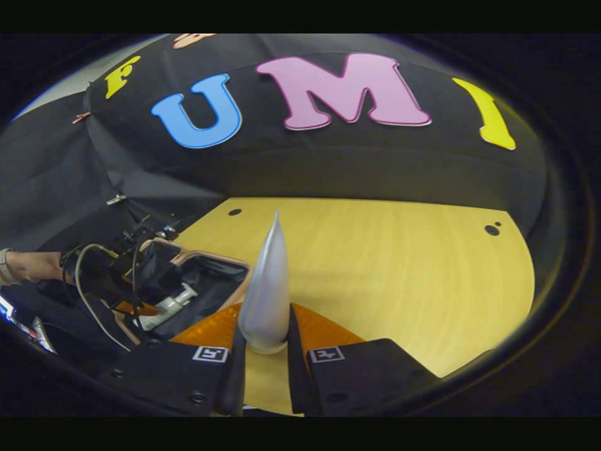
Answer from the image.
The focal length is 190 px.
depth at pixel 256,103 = 41cm.
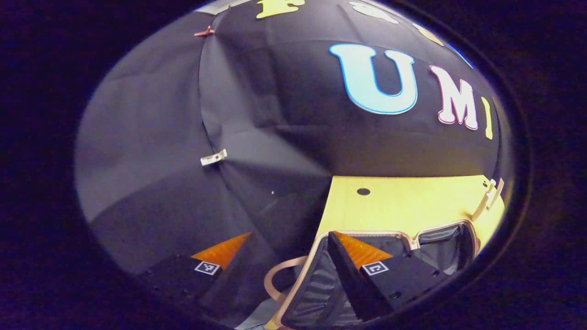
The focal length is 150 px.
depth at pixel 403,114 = 38cm.
